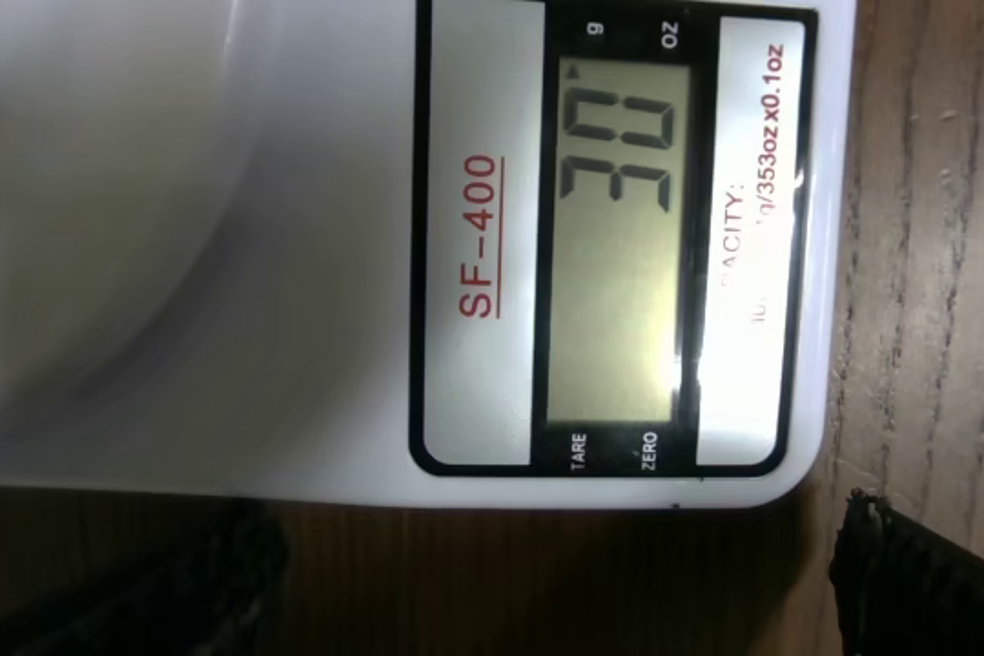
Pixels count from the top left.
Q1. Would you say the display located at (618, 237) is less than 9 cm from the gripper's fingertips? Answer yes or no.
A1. Yes

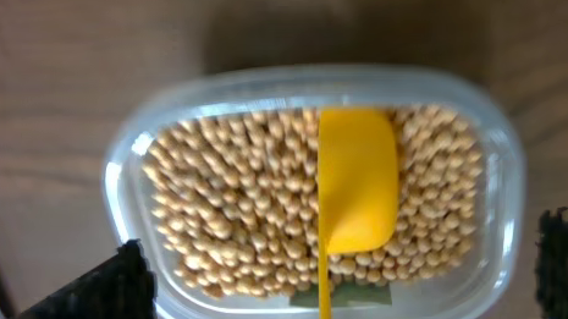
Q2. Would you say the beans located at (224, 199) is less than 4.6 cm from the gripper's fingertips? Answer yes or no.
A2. No

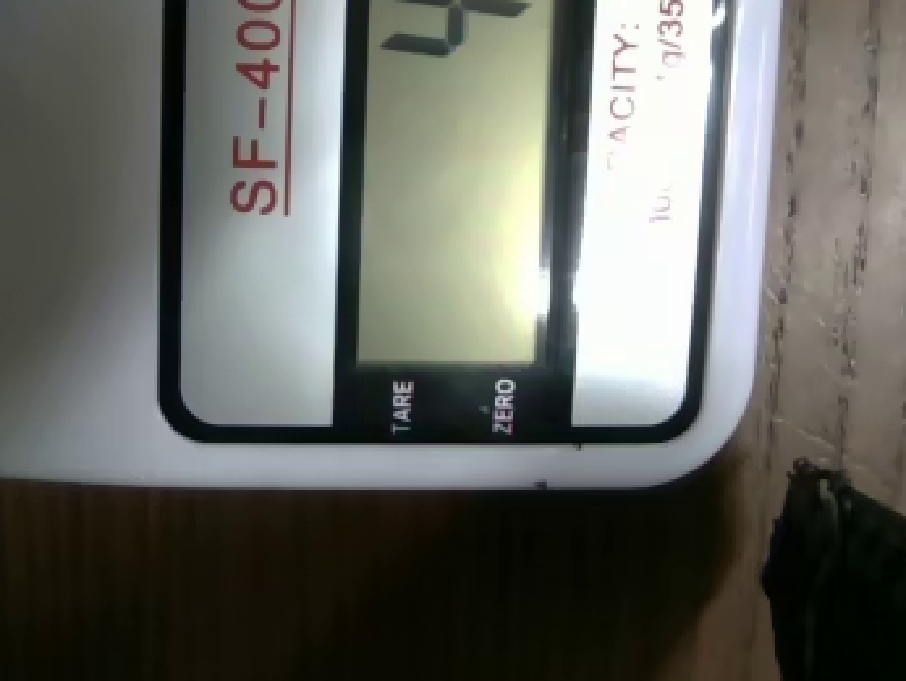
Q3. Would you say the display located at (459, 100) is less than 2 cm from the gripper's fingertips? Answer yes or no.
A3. No

